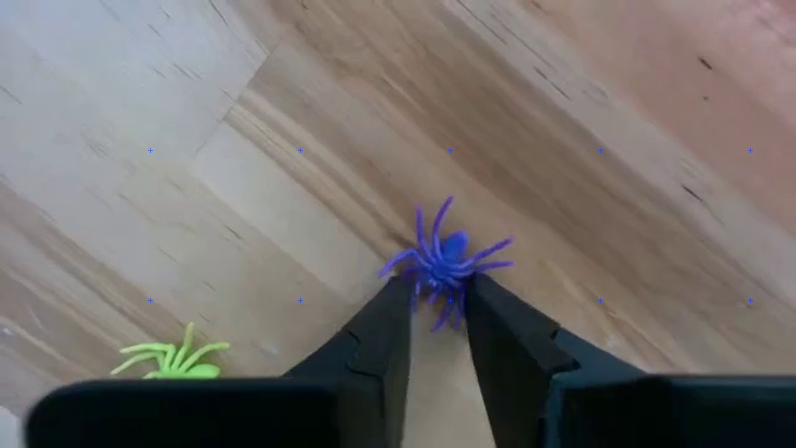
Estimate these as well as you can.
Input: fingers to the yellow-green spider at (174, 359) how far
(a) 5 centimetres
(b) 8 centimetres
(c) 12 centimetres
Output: (b)
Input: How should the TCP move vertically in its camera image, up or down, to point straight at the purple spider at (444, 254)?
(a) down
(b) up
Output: (b)
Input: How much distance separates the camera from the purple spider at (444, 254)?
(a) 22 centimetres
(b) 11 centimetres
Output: (b)
